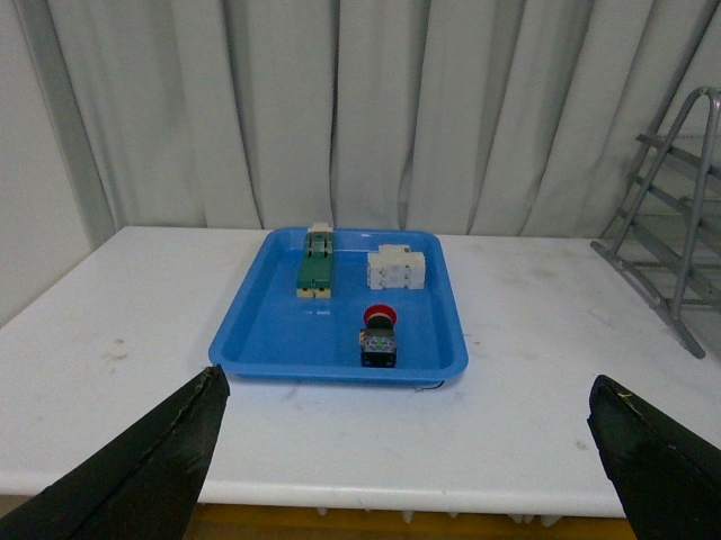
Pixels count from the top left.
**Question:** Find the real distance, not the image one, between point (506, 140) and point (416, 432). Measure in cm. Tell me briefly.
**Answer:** They're about 44.9 centimetres apart.

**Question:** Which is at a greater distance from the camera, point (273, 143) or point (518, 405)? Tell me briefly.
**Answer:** I'd go with point (273, 143).

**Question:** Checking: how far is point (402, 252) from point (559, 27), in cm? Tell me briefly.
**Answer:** roughly 35.4 centimetres

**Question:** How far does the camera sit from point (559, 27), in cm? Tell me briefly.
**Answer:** About 57.5 centimetres from the camera.

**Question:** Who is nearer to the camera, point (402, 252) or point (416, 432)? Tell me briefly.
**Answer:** Point (416, 432) is nearer.

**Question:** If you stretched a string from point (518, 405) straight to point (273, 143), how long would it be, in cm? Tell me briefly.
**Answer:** Somewhere around 48.5 centimetres.

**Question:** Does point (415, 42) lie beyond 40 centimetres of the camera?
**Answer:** yep

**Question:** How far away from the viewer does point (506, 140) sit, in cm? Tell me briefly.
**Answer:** Its depth is about 65.3 centimetres.

